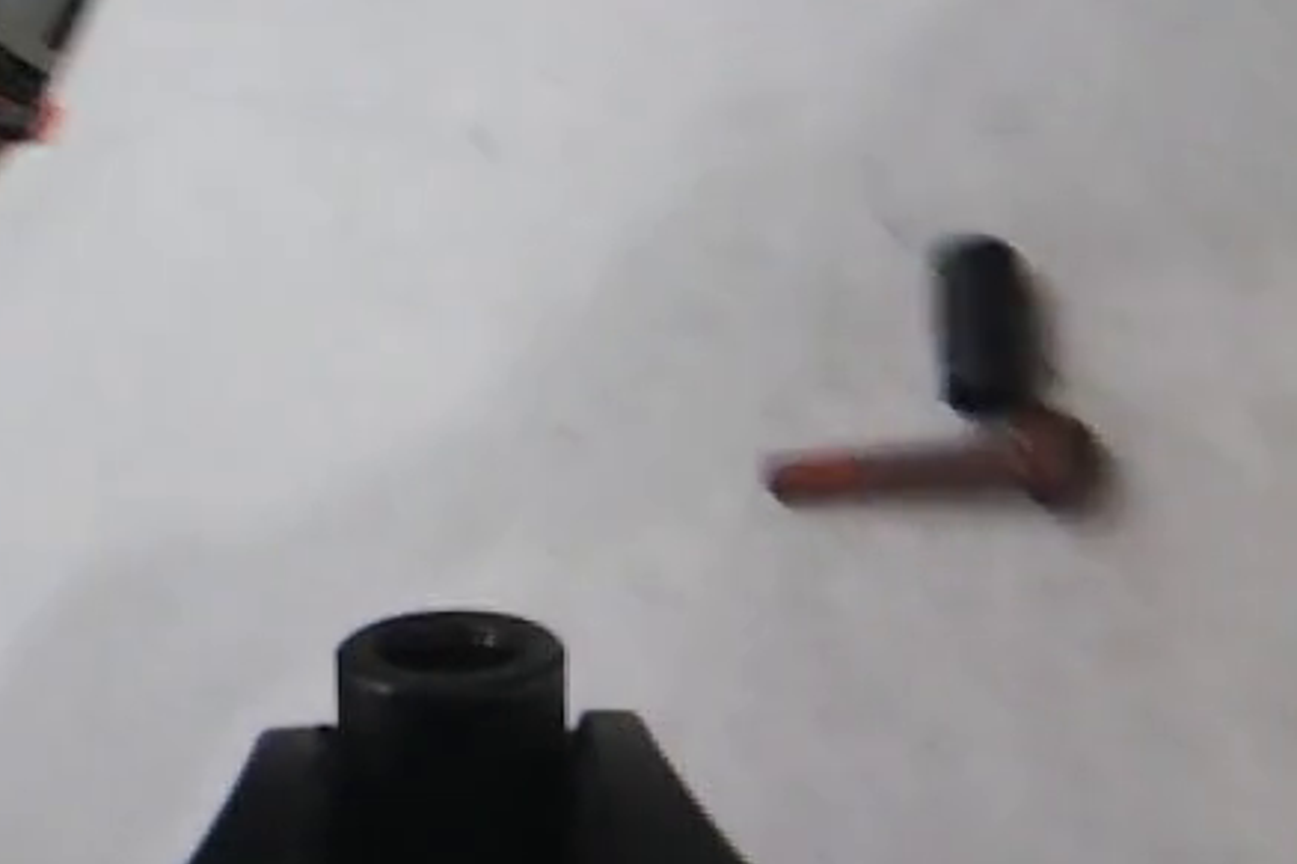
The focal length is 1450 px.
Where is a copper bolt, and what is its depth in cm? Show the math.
Position in the image: (1043, 455)
Endpoints: (815, 453), (1102, 459)
Apparent size = sqrt((1102 - 815)**2 + (459 - 453)**2) = 287 px
True size ~ 5.3 cm
Depth = focal length * true size / apparent size = 1450 * 5.3 / 287 = 26.8 cm
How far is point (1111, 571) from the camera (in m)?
0.25
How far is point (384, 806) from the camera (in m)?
0.10
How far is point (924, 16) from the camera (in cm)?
30.4
